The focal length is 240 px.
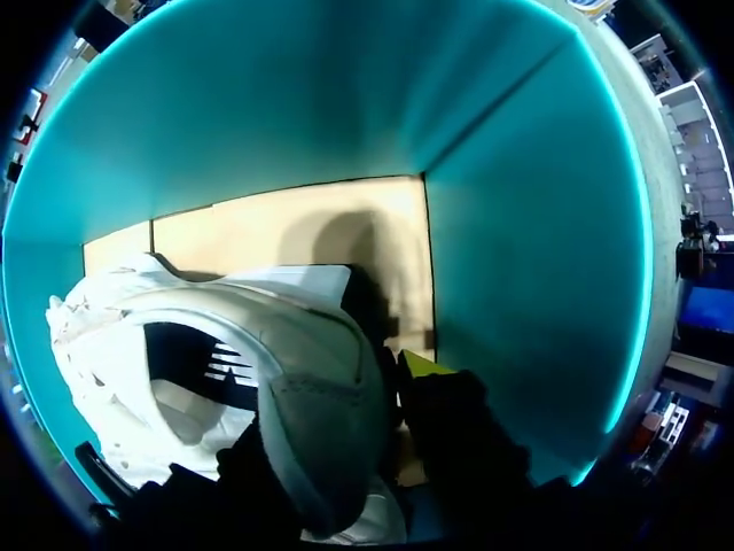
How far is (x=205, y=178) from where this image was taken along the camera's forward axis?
97 mm

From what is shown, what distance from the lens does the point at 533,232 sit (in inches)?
2.43

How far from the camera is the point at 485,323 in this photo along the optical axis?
9.5 centimetres

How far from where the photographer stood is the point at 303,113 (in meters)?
0.067

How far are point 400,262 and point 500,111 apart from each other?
0.106m

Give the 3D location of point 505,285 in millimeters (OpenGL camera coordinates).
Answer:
(48, -8, -80)

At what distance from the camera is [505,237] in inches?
3.03

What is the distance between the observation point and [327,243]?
147 millimetres

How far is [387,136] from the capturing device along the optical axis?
9.2cm

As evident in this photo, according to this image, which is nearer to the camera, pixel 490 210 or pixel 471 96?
pixel 471 96

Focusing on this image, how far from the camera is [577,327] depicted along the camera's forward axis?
0.045 meters

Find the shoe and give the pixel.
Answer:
[317, 397]

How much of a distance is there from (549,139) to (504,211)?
3.3cm

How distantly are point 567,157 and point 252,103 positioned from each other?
88 millimetres

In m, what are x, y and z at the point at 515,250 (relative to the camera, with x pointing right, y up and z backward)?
(0.048, 0.004, -0.072)

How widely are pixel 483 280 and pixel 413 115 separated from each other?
0.233 feet

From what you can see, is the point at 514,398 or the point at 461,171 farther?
the point at 461,171

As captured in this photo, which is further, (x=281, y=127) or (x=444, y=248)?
(x=444, y=248)
